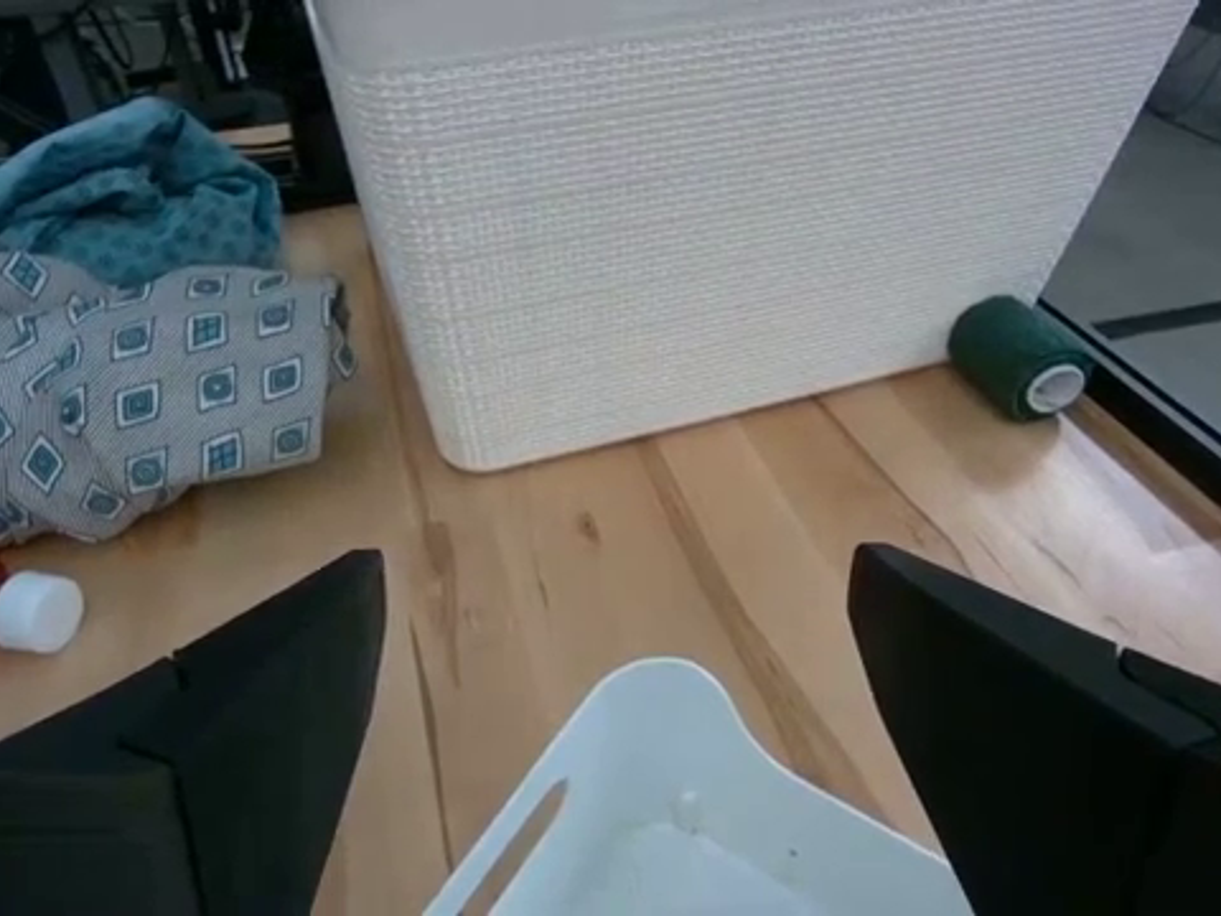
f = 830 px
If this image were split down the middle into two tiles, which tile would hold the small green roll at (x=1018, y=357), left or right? Right.
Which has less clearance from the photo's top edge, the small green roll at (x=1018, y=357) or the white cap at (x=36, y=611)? The small green roll.
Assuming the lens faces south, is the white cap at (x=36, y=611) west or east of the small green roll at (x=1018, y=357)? East.
